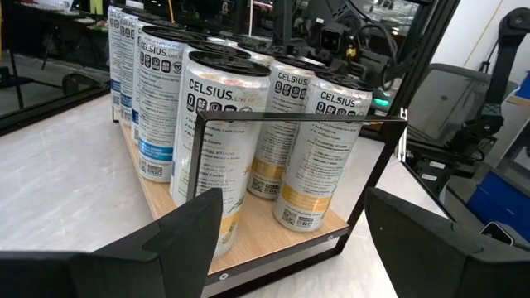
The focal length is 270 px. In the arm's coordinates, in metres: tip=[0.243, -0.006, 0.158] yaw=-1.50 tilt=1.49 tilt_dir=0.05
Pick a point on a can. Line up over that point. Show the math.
Can: at (339, 95)
Going straight down, the gripper lands: below the image
Offset right in the image ~ 0.043 m
Offset up in the image ~ 0.121 m
Image right, in the arm's axes = (cos(yaw), sin(yaw)) = (cos(-1.50), sin(-1.50)) = (0.071, -0.997)
Image up, in the arm's axes = (-sin(yaw), cos(yaw)) = (0.997, 0.071)
Move = offset right * image right + offset up * image up = 0.043 * (0.071, -0.997) + 0.121 * (0.997, 0.071) = (0.124, -0.034) m
New position = tip + move = (0.243, -0.006) + (0.124, -0.034) = (0.367, -0.040) m
Length of the move = sqrt(0.124**2 + (-0.034)**2) = 0.129 m
Already lined up (within 0.02 m)? 0.129 >= 0.02, so no
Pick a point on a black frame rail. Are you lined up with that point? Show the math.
Black frame rail: at (394, 123)
Going straight down, the gripper lands: below the image
Offset right in the image ~ 0.107 m
Offset up in the image ~ 0.143 m
Image right, in the arm's axes = (cos(yaw), sin(yaw)) = (cos(-1.50), sin(-1.50)) = (0.071, -0.997)
Image up, in the arm's axes = (-sin(yaw), cos(yaw)) = (0.997, 0.071)
Move = offset right * image right + offset up * image up = 0.107 * (0.071, -0.997) + 0.143 * (0.997, 0.071) = (0.150, -0.097) m
New position = tip + move = (0.243, -0.006) + (0.150, -0.097) = (0.393, -0.103) m
Length of the move = sqrt(0.150**2 + (-0.097)**2) = 0.179 m
Lined up (within 0.02 m)? 0.179 >= 0.02, so no
